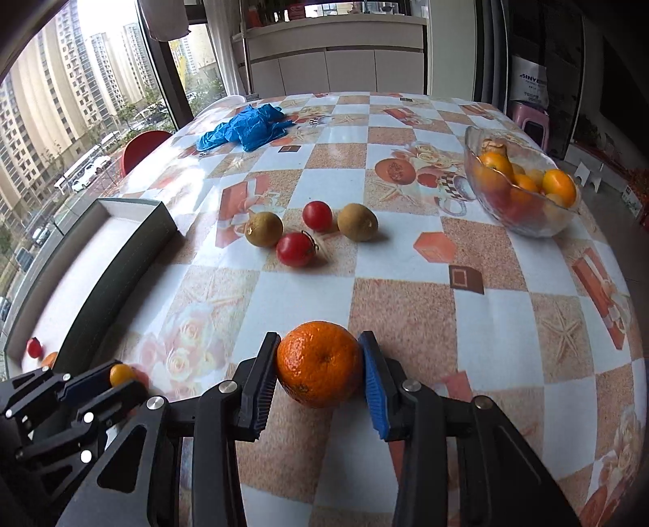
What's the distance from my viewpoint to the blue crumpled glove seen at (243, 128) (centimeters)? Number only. 28.9
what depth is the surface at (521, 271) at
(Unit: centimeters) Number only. 13.9
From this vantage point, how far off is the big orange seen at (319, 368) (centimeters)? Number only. 9.3
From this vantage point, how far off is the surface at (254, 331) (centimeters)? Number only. 14.2
